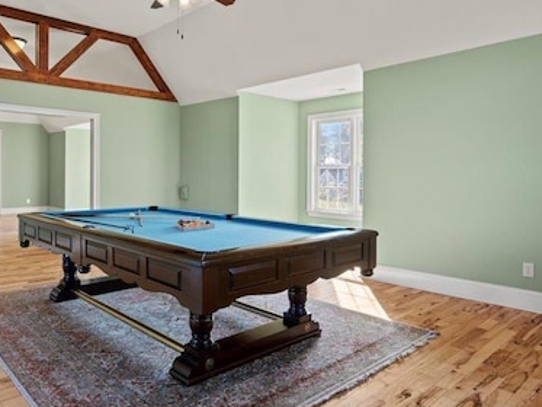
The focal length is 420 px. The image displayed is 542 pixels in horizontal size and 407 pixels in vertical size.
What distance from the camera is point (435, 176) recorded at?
450cm

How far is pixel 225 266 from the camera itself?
1.99 m

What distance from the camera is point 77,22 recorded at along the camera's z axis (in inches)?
206

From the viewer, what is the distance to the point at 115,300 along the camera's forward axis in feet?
12.1

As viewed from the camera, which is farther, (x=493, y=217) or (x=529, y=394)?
(x=493, y=217)

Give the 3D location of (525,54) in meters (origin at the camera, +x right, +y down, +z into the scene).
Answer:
(2.21, -1.33, 3.88)

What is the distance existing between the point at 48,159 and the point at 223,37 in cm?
785

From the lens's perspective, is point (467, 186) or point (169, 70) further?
point (169, 70)

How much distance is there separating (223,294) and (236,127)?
15.4ft

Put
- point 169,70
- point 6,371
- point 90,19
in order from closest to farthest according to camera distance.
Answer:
1. point 6,371
2. point 90,19
3. point 169,70

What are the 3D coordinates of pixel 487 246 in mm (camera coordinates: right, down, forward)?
(1987, 383, 4188)

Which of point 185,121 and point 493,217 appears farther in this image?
point 185,121

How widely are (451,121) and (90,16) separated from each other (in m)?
4.50

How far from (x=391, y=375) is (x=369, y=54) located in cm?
336

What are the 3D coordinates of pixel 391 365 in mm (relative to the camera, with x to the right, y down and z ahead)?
(716, 980, 2725)

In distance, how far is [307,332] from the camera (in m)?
2.99

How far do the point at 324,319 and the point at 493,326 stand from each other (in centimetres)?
128

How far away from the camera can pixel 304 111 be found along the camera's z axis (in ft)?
23.7

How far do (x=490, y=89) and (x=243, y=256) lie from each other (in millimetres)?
3247

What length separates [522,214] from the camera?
157 inches

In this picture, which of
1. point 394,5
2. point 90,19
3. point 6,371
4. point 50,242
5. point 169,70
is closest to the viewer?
point 6,371

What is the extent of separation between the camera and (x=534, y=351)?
10.1ft

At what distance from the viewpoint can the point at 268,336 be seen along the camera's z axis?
2764 mm
